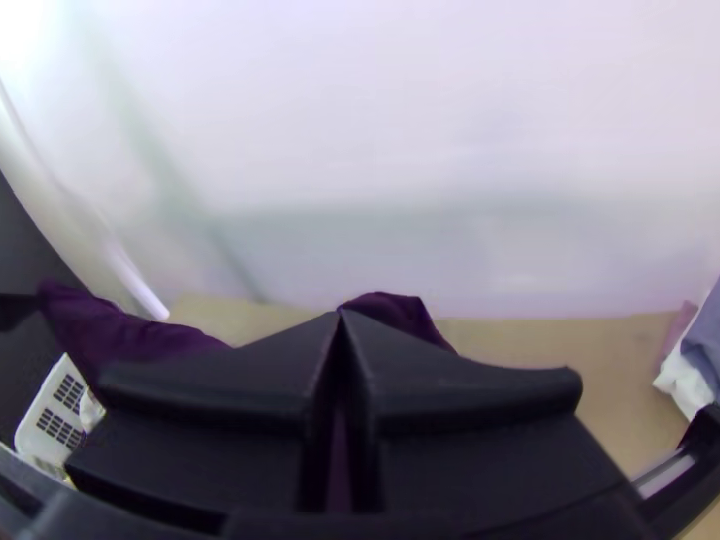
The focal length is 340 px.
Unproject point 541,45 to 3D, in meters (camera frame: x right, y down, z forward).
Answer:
(0.189, -0.218, 0.255)

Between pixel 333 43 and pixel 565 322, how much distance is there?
18.13 inches

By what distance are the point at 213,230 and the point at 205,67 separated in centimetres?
33.8

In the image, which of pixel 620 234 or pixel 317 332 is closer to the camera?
pixel 317 332

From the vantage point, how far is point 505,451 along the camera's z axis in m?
0.038

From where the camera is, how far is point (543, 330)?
417mm

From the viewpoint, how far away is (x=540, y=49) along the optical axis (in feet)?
0.848

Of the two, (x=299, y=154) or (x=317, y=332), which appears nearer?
(x=317, y=332)

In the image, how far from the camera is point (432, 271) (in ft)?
1.783

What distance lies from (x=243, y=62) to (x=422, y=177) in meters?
0.278

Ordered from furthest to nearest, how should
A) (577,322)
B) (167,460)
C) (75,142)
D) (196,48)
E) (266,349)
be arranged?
1. (75,142)
2. (577,322)
3. (196,48)
4. (266,349)
5. (167,460)

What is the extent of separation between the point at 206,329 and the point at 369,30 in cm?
59.8

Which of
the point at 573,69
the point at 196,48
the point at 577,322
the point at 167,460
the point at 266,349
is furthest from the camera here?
the point at 577,322

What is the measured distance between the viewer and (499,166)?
0.380 m

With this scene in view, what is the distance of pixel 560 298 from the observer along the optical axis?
49.9 centimetres

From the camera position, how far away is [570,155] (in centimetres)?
33.4

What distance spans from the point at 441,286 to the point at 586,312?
268mm

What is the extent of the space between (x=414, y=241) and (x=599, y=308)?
34.8cm

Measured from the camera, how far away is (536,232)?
428 mm

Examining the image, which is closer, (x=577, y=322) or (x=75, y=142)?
(x=577, y=322)

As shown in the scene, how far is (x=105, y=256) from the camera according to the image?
35.32 inches

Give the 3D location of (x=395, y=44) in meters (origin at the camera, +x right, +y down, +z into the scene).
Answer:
(0.040, -0.235, 0.304)

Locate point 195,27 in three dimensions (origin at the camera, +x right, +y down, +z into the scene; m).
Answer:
(-0.213, -0.309, 0.324)
